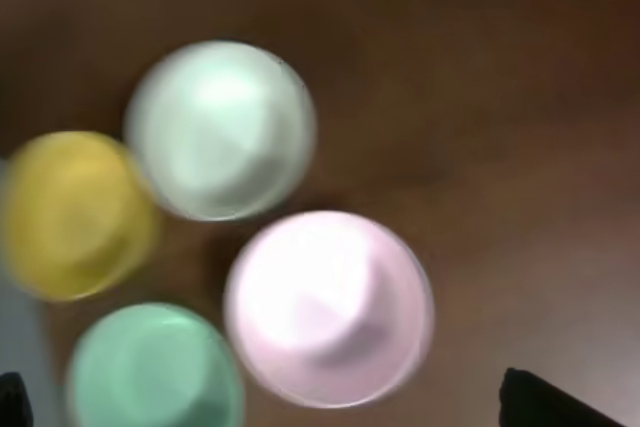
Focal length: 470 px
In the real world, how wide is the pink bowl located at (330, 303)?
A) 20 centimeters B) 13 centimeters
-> B
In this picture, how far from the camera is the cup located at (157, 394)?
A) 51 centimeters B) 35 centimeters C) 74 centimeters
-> B
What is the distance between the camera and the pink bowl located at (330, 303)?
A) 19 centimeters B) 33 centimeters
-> B
